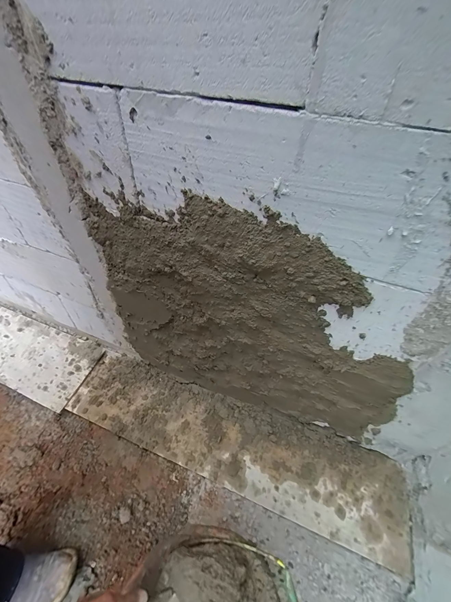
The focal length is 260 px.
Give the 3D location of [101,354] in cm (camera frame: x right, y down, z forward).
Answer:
(-48.8, 21.2, 102.0)

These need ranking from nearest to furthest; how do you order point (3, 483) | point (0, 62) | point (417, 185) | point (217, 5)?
point (217, 5)
point (417, 185)
point (0, 62)
point (3, 483)

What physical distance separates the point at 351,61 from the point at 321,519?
3.061 ft

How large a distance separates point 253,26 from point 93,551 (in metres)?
1.107

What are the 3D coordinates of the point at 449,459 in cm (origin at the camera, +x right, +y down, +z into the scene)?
(52.0, 36.7, 60.3)

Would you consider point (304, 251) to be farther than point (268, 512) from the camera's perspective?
No

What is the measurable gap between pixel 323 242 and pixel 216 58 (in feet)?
0.913

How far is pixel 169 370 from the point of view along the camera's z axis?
925mm

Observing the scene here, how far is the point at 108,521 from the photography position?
732mm

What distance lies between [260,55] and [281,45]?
24 millimetres

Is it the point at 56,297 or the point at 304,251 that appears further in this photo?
the point at 56,297

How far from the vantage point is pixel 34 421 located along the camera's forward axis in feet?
3.029

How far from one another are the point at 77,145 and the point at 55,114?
0.051m

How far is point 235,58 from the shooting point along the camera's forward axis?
0.305 meters

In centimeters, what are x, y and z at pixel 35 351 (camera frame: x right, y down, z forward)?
(-75.9, 20.1, 103.7)

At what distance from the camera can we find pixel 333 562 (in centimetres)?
64.9

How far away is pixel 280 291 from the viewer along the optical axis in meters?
0.502

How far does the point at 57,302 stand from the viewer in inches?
37.83

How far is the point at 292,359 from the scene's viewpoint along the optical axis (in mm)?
631

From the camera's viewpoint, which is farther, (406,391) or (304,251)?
(406,391)

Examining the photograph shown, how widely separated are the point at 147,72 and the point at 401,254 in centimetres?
43.8

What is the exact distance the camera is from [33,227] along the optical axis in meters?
0.703

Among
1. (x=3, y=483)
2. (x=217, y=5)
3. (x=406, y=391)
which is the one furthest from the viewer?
(x=3, y=483)
